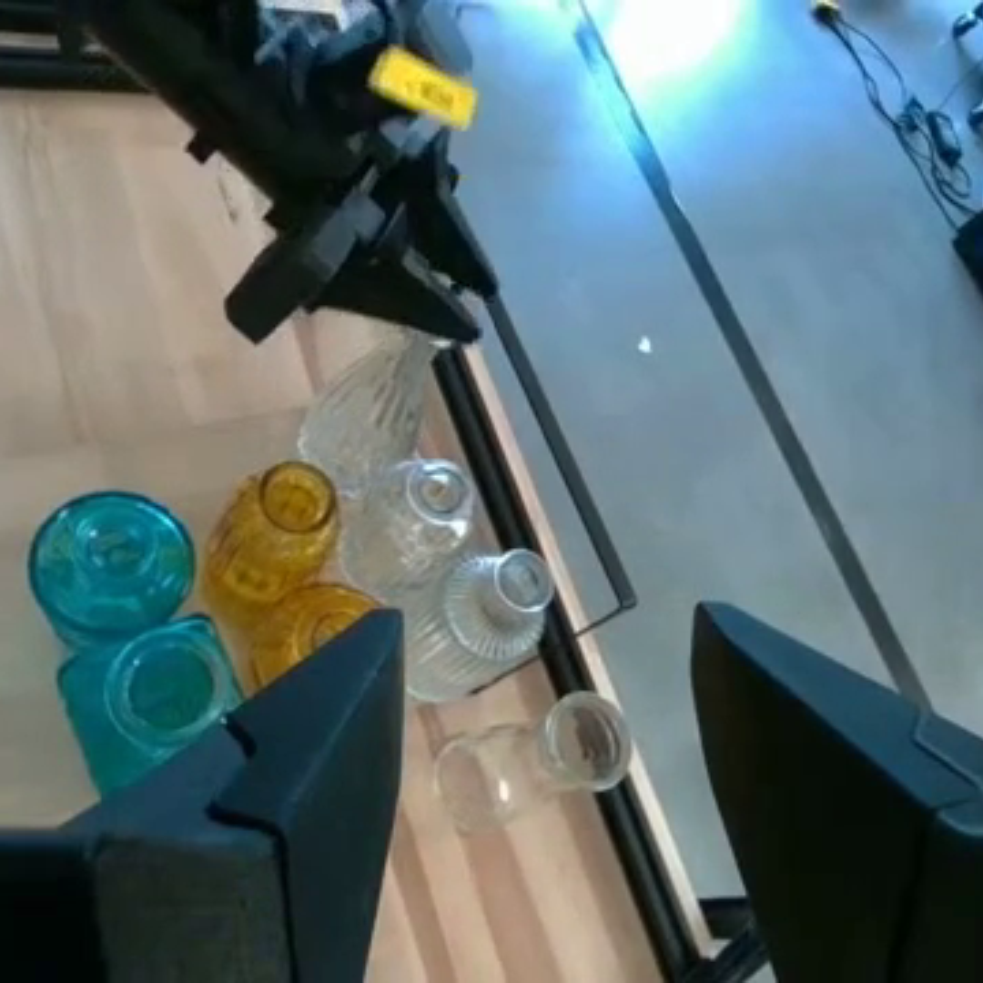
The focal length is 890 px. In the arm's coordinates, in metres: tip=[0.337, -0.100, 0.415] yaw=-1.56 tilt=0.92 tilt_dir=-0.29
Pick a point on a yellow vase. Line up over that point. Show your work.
Yellow vase: pixel (320, 610)
Spot straight below the gripper: (198, 895)
Gap right in the picture ≈ 0.024 m
Gap up in the picture ≈ 0.111 m
Picture right, in the arm's axes = (cos(yaw), sin(yaw)) = (cos(-1.56), sin(-1.56)) = (0.011, -1.000)
Picture up, in the arm's axes = (-sin(yaw), cos(yaw)) = (1.000, 0.011)
Move = gap right × picture right + gap up × picture up = 0.024 × (0.011, -1.000) + 0.111 × (1.000, 0.011) = (0.111, -0.023) m
Target = tip + move = (0.337, -0.100) + (0.111, -0.023) = (0.448, -0.123) m
Distance to move = √(0.111² + (-0.023)²) = 0.113 m
Lined up already (within 0.02 m)? 0.113 ≥ 0.02, so no
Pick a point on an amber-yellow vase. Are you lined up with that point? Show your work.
Amber-yellow vase: pixel (271, 544)
Spot straight below the gripper: (198, 895)
Gap right in the picture ≈ -0.002 m
Gap up in the picture ≈ 0.138 m
Picture right, in the arm's axes = (cos(yaw), sin(yaw)) = (cos(-1.56), sin(-1.56)) = (0.011, -1.000)
Picture up, in the arm's axes = (-sin(yaw), cos(yaw)) = (1.000, 0.011)
Move = gap right × picture right + gap up × picture up = -0.002 × (0.011, -1.000) + 0.138 × (1.000, 0.011) = (0.138, 0.004) m
Target = tip + move = (0.337, -0.100) + (0.138, 0.004) = (0.475, -0.096) m
Distance to move = √(0.138² + 0.004²) = 0.138 m
Lined up (within 0.02 m)? 0.138 ≥ 0.02, so no
